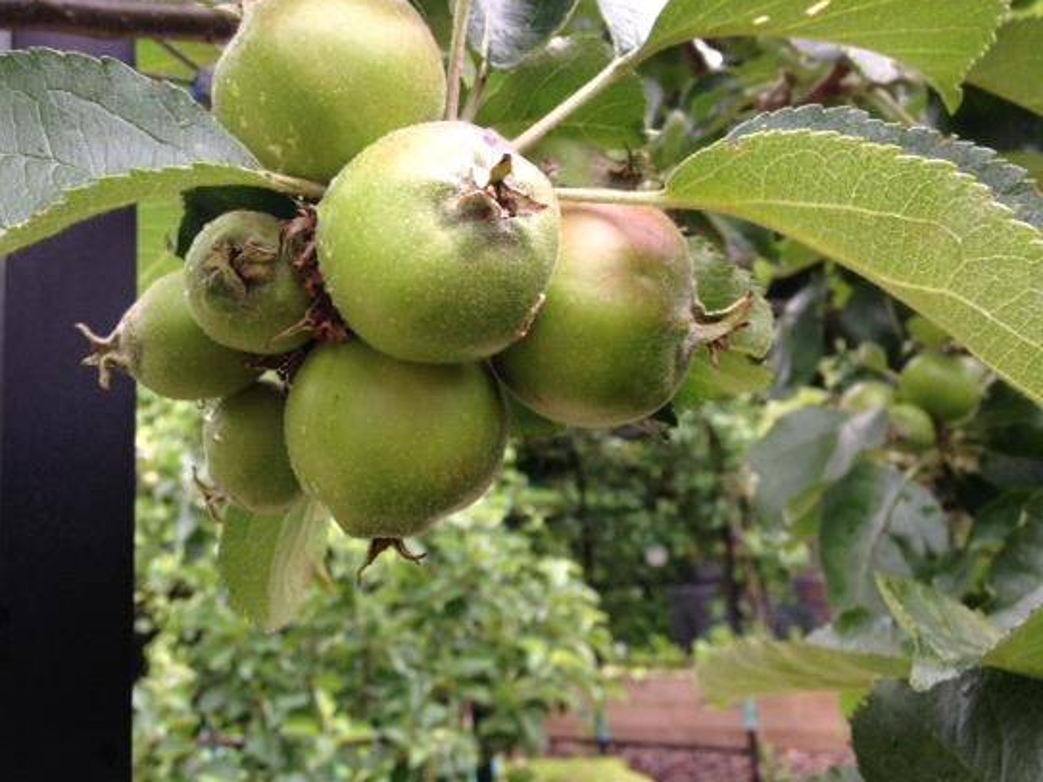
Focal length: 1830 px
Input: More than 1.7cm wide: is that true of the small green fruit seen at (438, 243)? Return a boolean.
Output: True
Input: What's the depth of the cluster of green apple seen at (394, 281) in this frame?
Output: Its depth is about 25.8cm.
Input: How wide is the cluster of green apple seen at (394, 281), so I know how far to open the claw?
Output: 7.7cm or so.
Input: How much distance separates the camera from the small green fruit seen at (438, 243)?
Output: The camera is 25.7cm from the small green fruit seen at (438, 243).
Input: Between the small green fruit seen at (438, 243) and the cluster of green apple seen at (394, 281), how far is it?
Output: Around 0.8cm, point to point.
